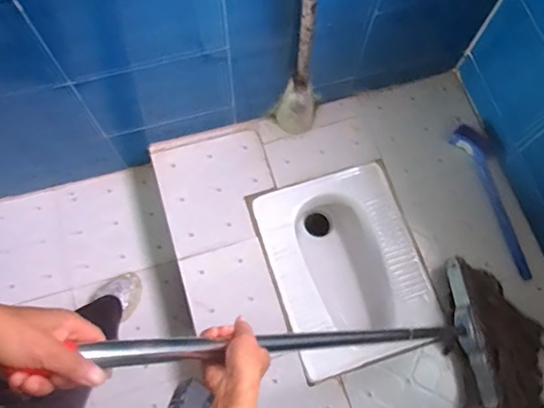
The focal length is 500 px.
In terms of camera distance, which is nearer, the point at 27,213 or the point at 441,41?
the point at 441,41

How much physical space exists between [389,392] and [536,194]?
2.066 ft

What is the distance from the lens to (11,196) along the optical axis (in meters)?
1.460

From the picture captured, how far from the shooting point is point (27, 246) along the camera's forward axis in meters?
1.440

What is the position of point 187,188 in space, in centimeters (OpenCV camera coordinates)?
(-23.0, -4.2, 134.6)

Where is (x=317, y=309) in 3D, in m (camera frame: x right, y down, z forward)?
(0.113, 0.261, 1.228)

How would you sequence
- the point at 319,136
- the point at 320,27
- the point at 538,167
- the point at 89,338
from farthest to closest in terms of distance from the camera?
the point at 319,136
the point at 538,167
the point at 320,27
the point at 89,338

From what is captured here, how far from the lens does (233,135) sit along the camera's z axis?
139.6cm

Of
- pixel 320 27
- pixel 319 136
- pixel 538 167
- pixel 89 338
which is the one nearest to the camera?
pixel 89 338

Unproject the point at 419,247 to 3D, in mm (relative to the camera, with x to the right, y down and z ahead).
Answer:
(390, 116, 1311)

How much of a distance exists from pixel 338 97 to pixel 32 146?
82.7 cm

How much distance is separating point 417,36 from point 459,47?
183 mm

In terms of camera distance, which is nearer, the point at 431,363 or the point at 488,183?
the point at 431,363

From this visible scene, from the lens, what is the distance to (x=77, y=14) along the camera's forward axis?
0.874 meters

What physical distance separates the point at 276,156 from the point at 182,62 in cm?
39.6

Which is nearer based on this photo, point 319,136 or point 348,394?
point 348,394

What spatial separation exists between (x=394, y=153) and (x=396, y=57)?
0.859ft

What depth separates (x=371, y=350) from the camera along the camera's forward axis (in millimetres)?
1222

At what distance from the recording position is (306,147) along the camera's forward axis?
1.404 m

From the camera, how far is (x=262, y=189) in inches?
53.47

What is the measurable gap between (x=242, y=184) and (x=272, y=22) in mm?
447

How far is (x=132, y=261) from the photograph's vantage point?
4.690ft

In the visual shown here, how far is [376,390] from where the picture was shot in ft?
3.904
